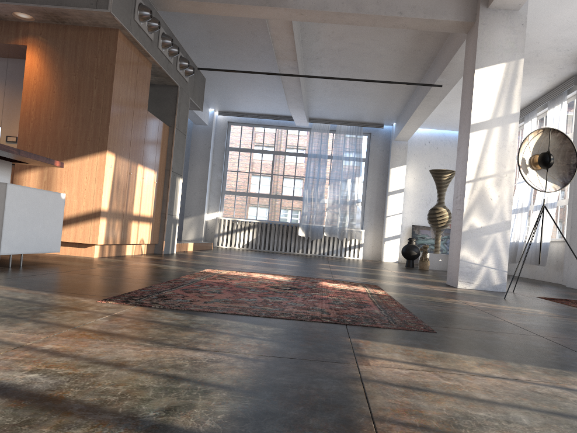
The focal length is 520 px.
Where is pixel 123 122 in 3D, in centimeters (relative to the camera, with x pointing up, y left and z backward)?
(118, 206, -659)

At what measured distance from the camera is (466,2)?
6.54 meters

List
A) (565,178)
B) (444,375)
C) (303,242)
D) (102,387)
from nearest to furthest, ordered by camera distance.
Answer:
(102,387) < (444,375) < (565,178) < (303,242)

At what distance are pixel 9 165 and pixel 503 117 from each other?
5.46 m

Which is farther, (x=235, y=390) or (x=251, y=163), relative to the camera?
(x=251, y=163)

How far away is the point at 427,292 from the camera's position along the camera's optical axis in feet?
17.0

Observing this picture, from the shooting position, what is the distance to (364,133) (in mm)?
15276

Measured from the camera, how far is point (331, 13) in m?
6.71

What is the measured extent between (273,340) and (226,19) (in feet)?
25.3

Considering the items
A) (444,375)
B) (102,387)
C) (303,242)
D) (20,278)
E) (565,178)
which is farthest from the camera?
(303,242)

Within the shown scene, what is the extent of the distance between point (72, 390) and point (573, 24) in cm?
859

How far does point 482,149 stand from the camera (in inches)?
247

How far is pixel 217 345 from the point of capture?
76.4 inches

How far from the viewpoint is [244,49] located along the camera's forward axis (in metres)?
10.1

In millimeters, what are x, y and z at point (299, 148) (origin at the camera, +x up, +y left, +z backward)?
(2026, -323, -15387)

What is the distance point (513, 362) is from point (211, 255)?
7764 mm

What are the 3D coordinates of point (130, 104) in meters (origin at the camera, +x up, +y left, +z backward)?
(1.44, 2.03, -6.76)

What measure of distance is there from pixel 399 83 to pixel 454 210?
337 cm

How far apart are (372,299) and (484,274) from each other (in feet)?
9.21

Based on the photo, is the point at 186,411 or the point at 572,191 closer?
the point at 186,411

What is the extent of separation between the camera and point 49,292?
2987 millimetres

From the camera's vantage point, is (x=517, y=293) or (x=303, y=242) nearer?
(x=517, y=293)

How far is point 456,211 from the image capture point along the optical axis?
658 centimetres
